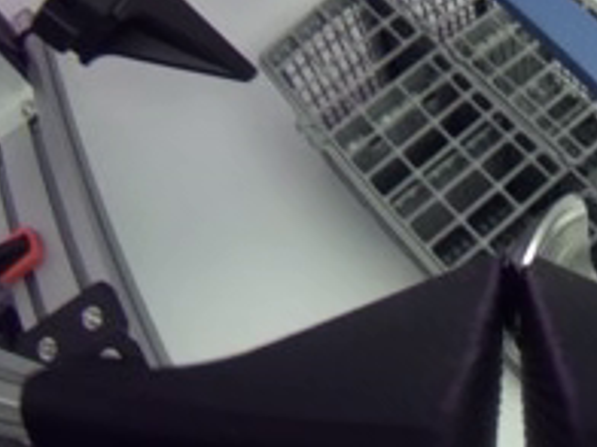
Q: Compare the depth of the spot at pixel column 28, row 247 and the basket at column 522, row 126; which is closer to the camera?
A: the basket at column 522, row 126
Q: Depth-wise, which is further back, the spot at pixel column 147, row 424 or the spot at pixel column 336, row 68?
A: the spot at pixel column 336, row 68
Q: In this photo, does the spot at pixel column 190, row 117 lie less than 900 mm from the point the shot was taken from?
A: yes
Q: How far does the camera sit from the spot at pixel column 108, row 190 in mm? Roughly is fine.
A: 504 mm
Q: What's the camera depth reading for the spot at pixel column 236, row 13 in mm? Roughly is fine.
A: 528 mm
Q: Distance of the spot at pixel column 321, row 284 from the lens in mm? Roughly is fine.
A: 427 mm
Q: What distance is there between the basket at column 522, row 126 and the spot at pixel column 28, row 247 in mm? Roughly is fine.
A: 331 mm
